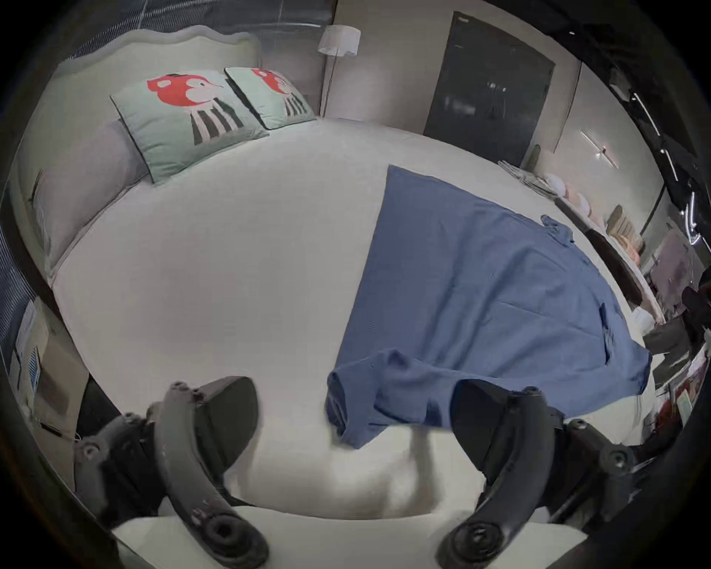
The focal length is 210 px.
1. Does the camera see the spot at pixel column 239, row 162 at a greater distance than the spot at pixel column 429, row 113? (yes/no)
no
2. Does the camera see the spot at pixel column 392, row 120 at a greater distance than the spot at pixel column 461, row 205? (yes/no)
yes
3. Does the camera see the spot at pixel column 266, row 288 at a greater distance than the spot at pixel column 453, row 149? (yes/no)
no
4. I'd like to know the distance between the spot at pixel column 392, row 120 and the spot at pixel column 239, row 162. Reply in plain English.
Best guess: 101.8 in.
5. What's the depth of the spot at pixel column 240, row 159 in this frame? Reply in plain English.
It's about 14.7 in away.
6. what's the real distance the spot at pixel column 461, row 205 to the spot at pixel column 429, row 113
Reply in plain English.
Roughly 104.0 in.
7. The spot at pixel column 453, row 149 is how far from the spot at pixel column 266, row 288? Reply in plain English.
Close to 45.7 in.
